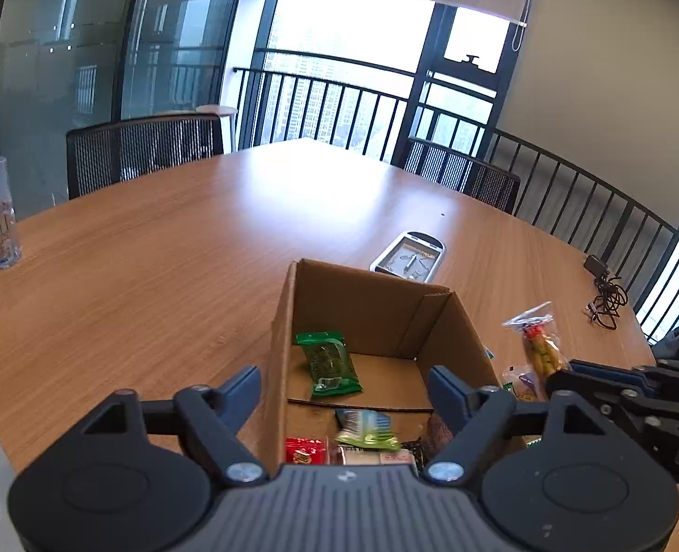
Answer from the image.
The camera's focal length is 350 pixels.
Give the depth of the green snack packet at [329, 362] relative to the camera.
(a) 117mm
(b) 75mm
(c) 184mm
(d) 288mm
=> (d) 288mm
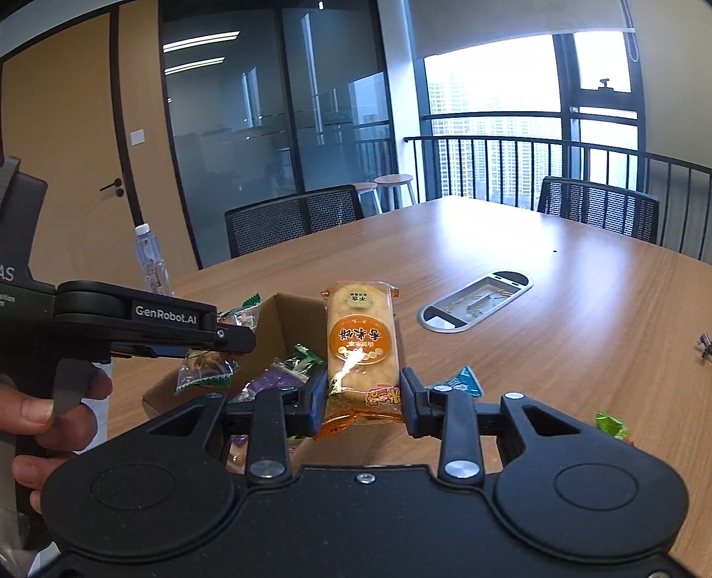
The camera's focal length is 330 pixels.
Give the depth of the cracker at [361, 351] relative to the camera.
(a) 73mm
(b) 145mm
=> (b) 145mm
